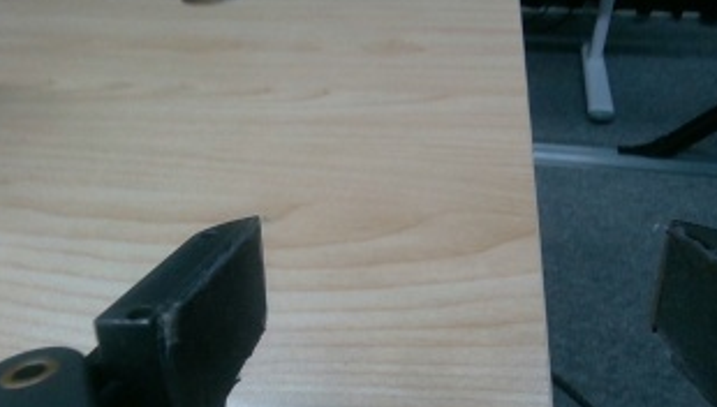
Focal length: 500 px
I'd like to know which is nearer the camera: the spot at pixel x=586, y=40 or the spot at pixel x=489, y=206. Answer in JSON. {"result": "spot at pixel x=489, y=206"}
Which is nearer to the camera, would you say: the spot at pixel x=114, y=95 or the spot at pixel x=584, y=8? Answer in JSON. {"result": "spot at pixel x=114, y=95"}
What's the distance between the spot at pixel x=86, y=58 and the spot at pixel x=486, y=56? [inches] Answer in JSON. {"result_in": 10.1}
